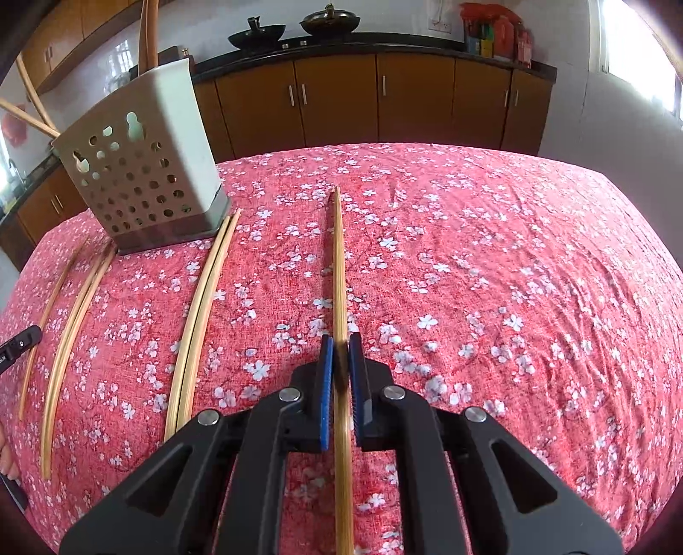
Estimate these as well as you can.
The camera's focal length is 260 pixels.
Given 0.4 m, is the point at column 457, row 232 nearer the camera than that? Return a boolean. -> True
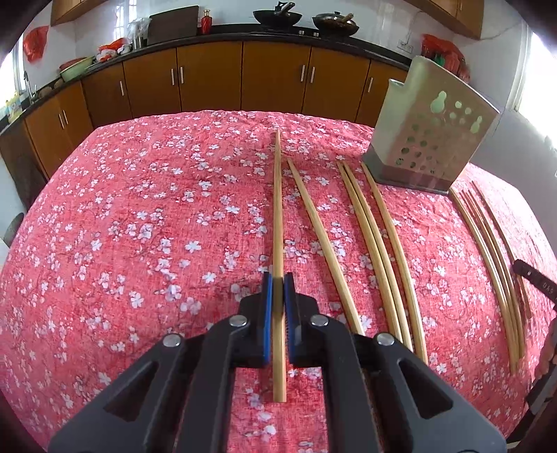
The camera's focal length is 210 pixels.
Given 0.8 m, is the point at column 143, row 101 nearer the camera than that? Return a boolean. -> False
